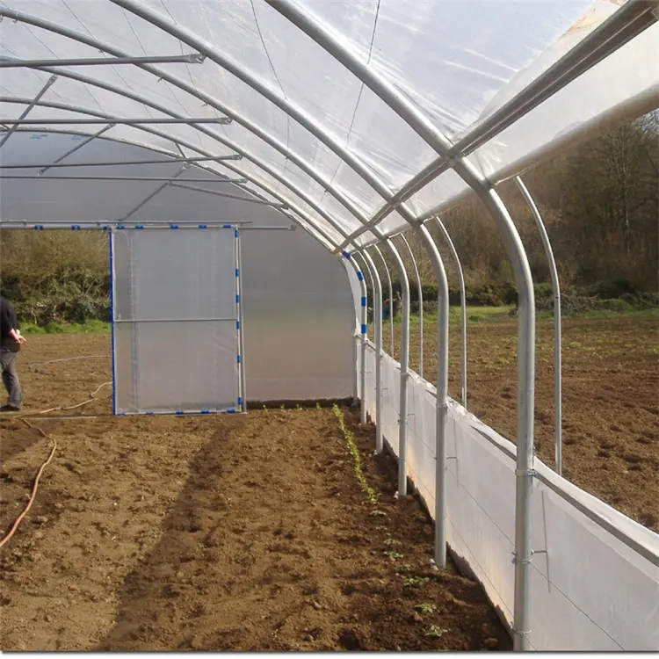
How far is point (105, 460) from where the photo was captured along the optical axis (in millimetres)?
6598

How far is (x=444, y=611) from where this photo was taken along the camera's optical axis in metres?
3.41

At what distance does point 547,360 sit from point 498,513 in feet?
36.5

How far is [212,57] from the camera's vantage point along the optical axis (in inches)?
145

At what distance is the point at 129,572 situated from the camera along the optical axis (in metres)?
4.14

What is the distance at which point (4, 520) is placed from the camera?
4930 mm

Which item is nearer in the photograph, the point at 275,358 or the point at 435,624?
the point at 435,624

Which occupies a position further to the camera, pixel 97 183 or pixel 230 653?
pixel 97 183

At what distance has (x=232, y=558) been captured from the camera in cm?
427

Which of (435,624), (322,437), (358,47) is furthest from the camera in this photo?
(322,437)

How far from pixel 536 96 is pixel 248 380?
7252 millimetres

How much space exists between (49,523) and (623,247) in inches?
175

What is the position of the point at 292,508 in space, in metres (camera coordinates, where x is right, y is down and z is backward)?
(-0.27, 1.28, -5.19)

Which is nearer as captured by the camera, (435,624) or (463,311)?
(435,624)

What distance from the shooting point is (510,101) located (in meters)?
2.17

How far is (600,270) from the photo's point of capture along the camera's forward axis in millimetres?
5555

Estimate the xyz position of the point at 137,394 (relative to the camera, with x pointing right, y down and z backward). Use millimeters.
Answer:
(-2284, 779, -8586)

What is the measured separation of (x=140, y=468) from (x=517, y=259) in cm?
466

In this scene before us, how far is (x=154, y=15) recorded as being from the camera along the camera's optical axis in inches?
137

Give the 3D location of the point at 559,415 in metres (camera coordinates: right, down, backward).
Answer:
(0.82, 0.31, -2.58)

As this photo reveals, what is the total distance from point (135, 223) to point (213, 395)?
7.46 ft

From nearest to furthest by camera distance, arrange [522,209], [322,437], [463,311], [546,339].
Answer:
[463,311], [522,209], [322,437], [546,339]

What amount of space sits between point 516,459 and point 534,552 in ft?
1.17
